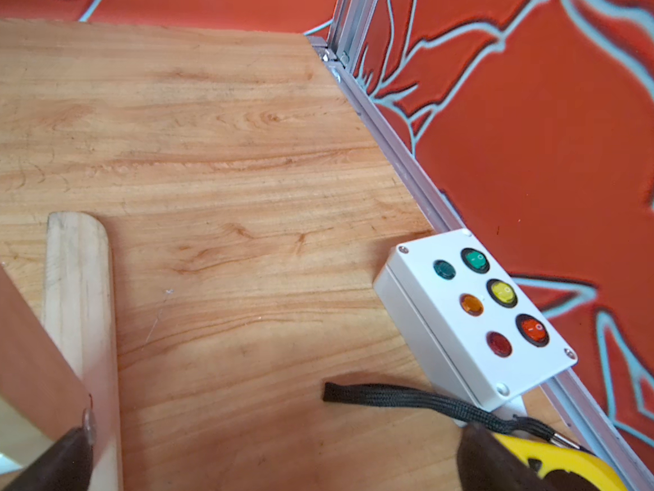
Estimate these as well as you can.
To line the hand up with the yellow tape measure, how far left or right, and how far up or down in millimeters? Reply in plain English. That's 131 mm to the right and 73 mm down.
find the forward offset of the yellow tape measure from the fingertips along the gripper's axis
Report lengths in millimeters. Reply in plain English. 40 mm along the approach axis.
